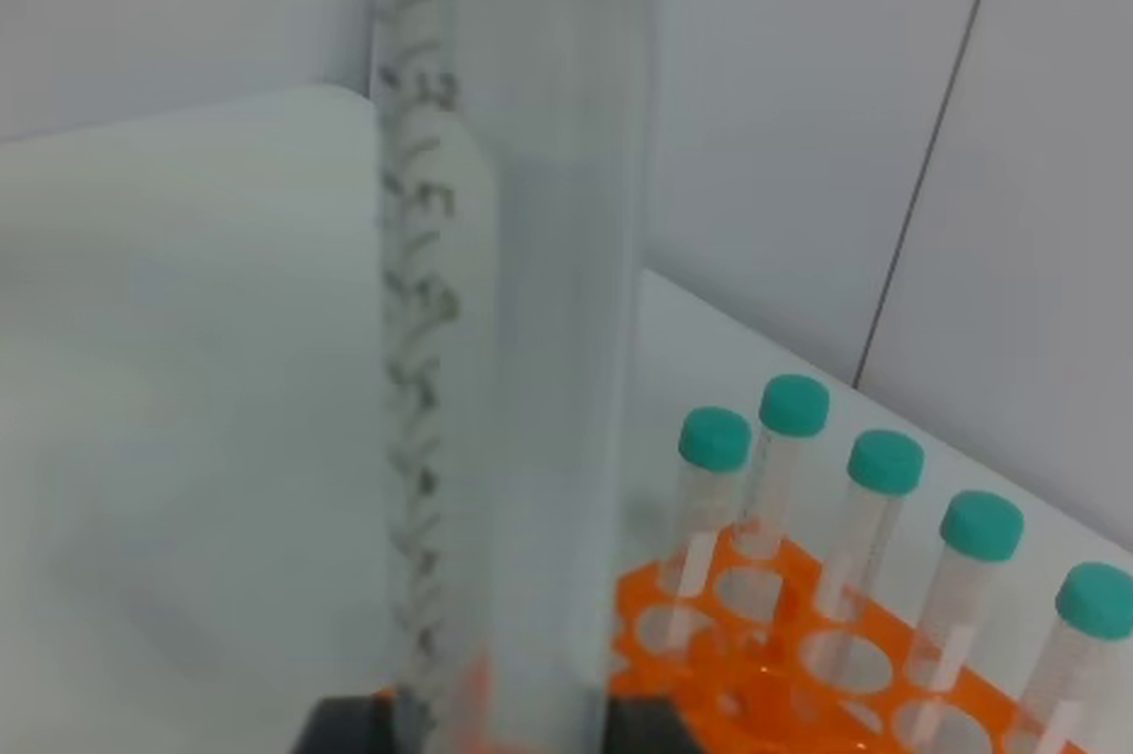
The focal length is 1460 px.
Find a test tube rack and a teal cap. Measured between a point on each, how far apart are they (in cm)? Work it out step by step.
Test tube rack: at (767, 733), depth ≈ 45.2 cm
Teal cap: at (1102, 599), depth ≈ 40.9 cm
Offset across the image ≈ 9.5 cm
Depth offset = 45.2 − 40.9 = 4.3 cm
Distance = √(offset across the image² + depth offset²) = √(9.5² + 4.3²) = 10.4 cm
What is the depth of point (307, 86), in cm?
94.4
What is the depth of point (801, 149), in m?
0.707
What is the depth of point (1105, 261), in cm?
60.3
